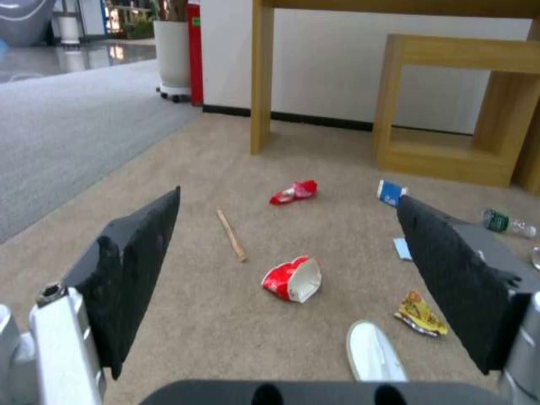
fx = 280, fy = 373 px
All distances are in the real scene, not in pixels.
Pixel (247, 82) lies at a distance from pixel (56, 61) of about 3.77 m.
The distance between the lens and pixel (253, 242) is 0.90 m.
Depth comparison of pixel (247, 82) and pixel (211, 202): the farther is pixel (247, 82).
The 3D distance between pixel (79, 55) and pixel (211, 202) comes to 5.01 m.
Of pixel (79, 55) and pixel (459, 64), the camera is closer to pixel (459, 64).
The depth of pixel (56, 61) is 4.05 m.
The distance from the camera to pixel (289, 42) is 1.88 m.
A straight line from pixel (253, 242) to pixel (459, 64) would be 1.08 m long.
